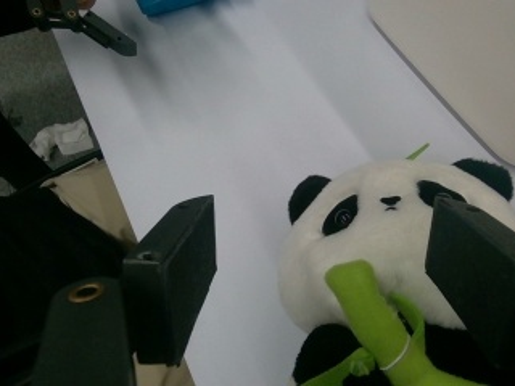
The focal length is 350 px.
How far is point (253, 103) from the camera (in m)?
0.339
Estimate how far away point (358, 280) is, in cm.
13.9
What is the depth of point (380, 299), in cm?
13.8
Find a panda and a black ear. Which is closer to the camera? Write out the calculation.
Panda: pixel (359, 213), depth ≈ 17.7 cm
Black ear: pixel (488, 172), depth ≈ 20.7 cm
Comparison: 17.7 < 20.7
Closer to the camera: panda
